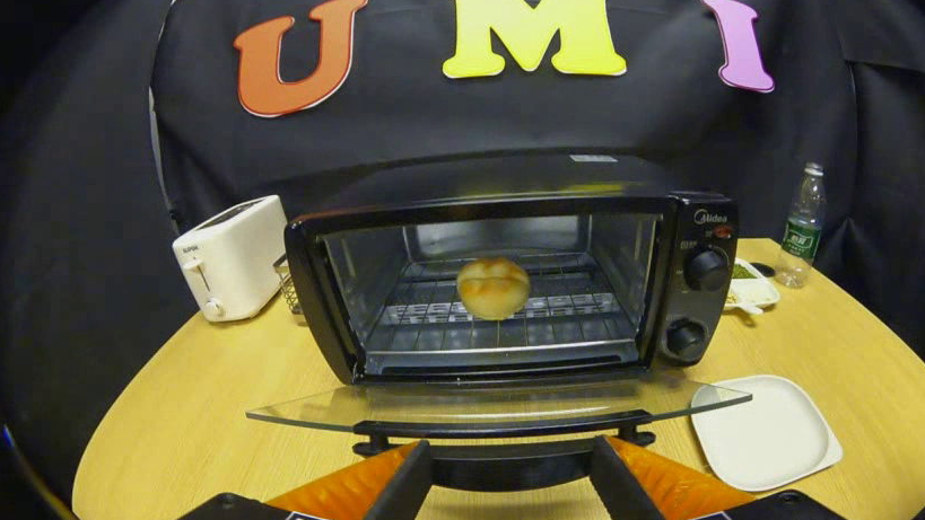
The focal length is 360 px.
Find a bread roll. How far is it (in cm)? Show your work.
Position in the image: (492, 282)
Edges: (457, 288), (529, 288)
Apparent span = 529 - 457 = 72 px
True span: about 6.3 cm
Depth = focal length * true span / apparent span = 360 * 6.3 / 72 = 31.5 cm
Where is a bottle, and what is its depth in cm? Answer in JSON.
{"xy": [809, 203], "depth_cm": 36.1}
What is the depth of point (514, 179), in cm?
26.4
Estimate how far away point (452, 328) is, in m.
0.344
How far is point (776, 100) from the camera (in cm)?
51.2
